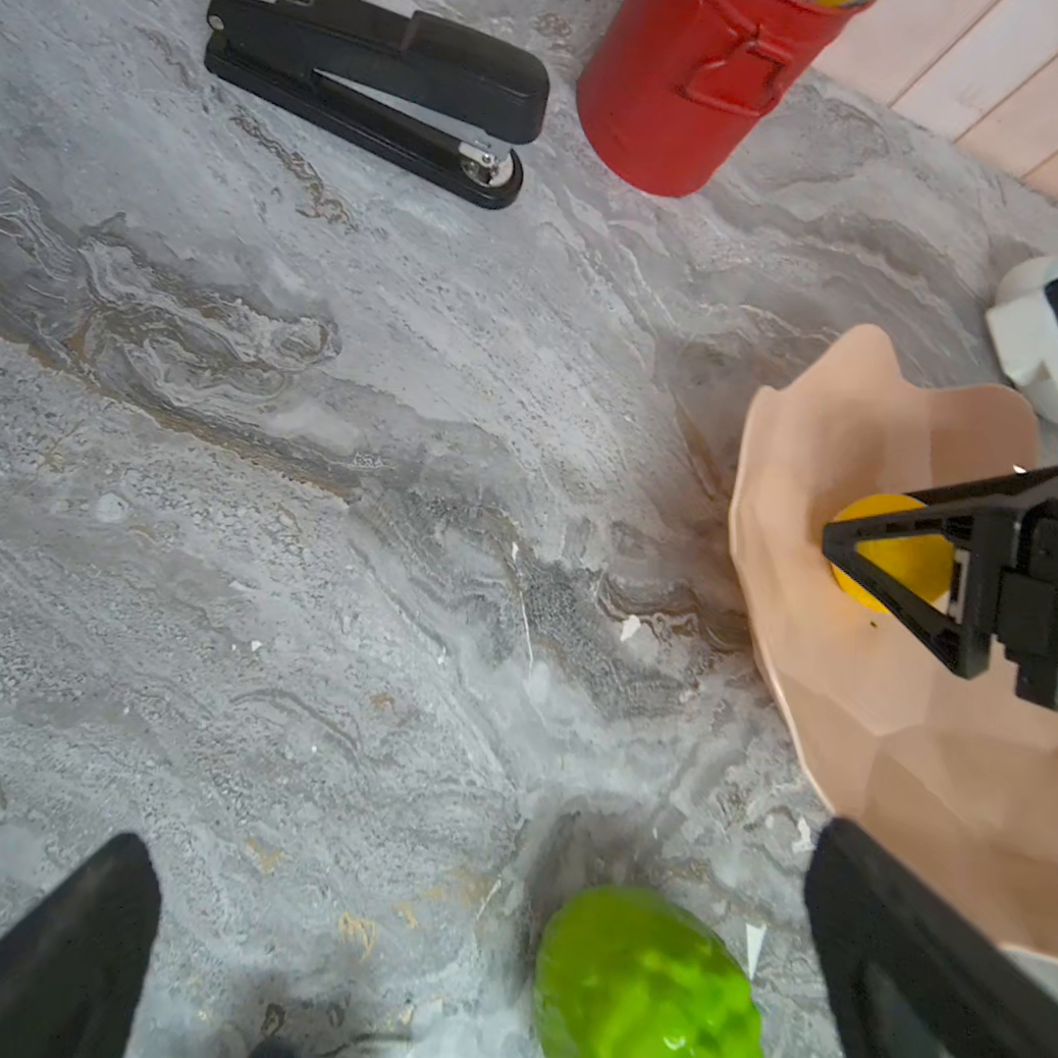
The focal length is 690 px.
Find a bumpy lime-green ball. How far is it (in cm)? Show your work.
Location: (638, 983)
Endpoints: (536, 976), (745, 976)
Apparent span = 745 - 536 = 209 px
Physical span ≈ 6.8 cm
Distance from the camera = focal length × physical span / apparent span = 690 × 6.8 / 209 = 22.4 cm
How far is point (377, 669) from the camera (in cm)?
26.8
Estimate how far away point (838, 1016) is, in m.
0.086
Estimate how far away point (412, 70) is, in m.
0.289
